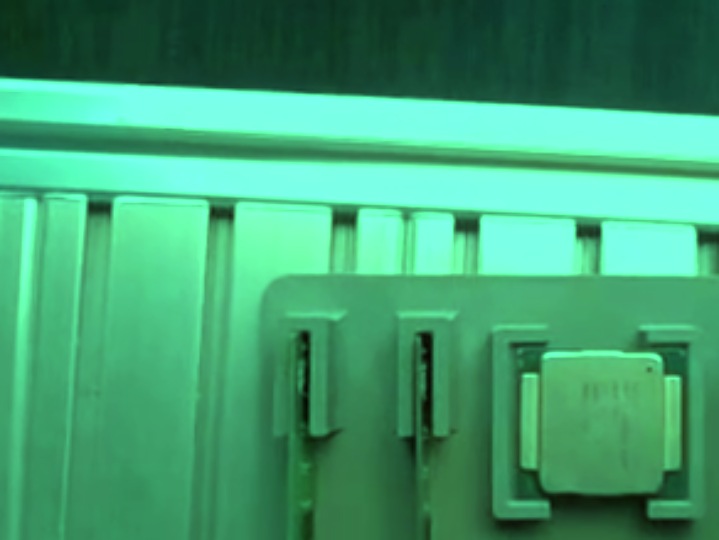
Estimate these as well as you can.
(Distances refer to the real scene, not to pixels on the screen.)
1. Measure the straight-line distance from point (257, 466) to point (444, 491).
about 61 millimeters
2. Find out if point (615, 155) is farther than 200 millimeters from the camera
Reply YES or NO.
YES
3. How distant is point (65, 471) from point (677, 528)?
about 197 millimeters
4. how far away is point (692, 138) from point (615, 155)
about 27 millimeters
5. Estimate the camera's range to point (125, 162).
about 335 millimeters
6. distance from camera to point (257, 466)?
about 318 millimeters
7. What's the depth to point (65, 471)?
about 327 millimeters
